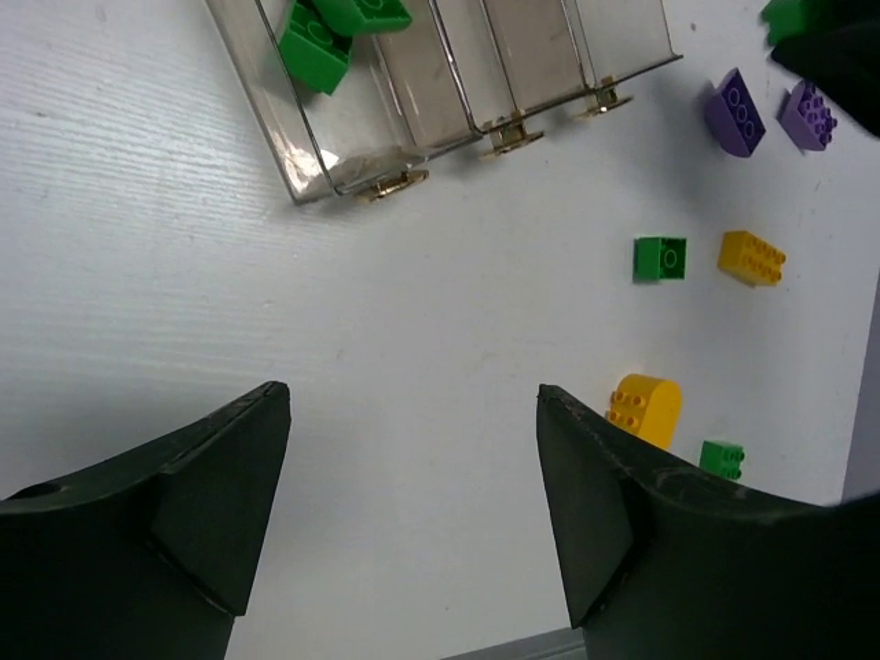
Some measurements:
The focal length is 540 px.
Does moving the green studded plastic brick @ (316,55) a short way to the right in the image take it farther from the yellow-orange rectangular lego @ (747,257)?
no
To wedge a folded napkin into the gap between the green studded plastic brick @ (316,55) and the yellow-orange rectangular lego @ (747,257), which side of the yellow-orange rectangular lego @ (747,257) should it go against, from the camera's view: left or right?
left
With y growing downward, would a filter keeping objects whose y is smaller than the y of the green studded plastic brick @ (316,55) keep the yellow-orange rectangular lego @ (747,257)?
no
A robot reported the green studded plastic brick @ (316,55) as the less distant object compared with the green lego @ (657,260). Was that report accurate?
yes
Which side border of the image, right or left, has more space between it and the green lego @ (657,260)?
left
